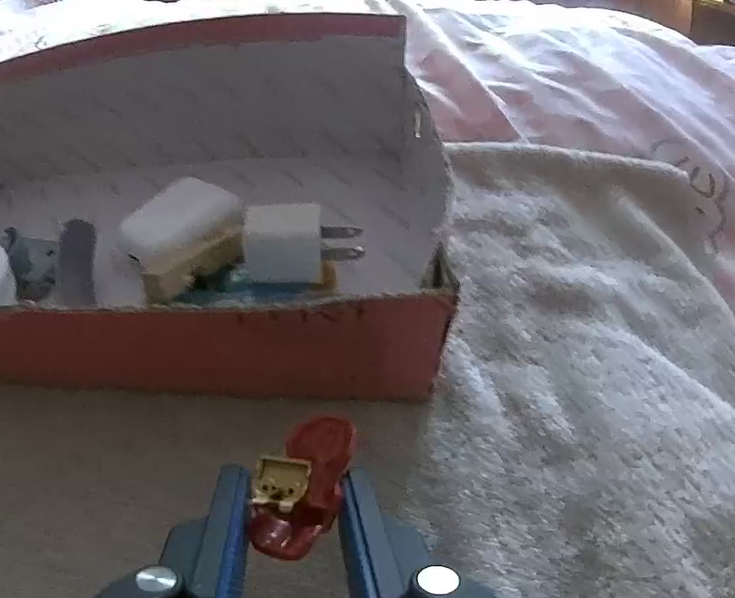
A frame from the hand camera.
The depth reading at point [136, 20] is 583 mm.
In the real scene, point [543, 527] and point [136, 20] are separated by 738 mm, point to point.
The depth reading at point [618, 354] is 196 mm.
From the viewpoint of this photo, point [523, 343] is 201 mm away.
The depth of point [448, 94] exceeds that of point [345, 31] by 138 mm.
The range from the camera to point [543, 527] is 146 mm.
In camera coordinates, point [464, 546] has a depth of 142 mm.
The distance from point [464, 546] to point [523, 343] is 88 mm.
